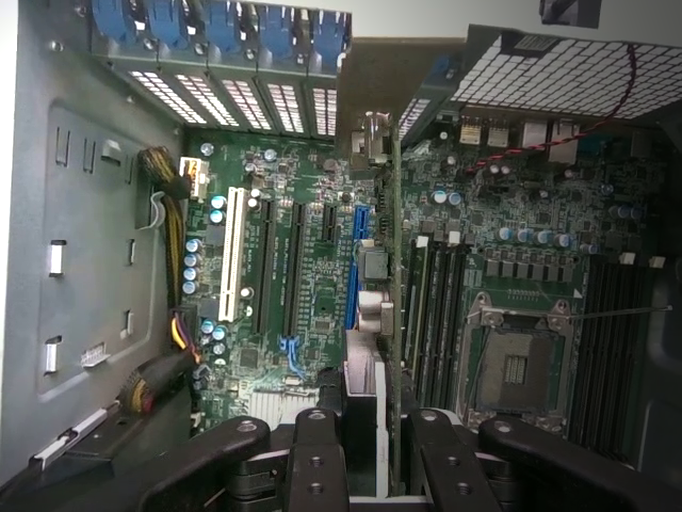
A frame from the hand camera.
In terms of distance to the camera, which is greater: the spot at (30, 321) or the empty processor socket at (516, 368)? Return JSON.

{"value": "empty processor socket at (516, 368)"}

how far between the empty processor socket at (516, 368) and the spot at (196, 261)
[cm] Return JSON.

{"value_cm": 22.8}

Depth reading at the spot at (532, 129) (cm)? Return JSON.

{"value_cm": 25.2}

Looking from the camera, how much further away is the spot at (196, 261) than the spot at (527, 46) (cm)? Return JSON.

{"value_cm": 12.9}

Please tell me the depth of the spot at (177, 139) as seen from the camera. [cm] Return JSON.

{"value_cm": 26.4}

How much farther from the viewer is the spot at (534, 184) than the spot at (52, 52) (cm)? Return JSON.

{"value_cm": 13.1}

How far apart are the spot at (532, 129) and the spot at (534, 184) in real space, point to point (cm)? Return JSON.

{"value_cm": 4.1}

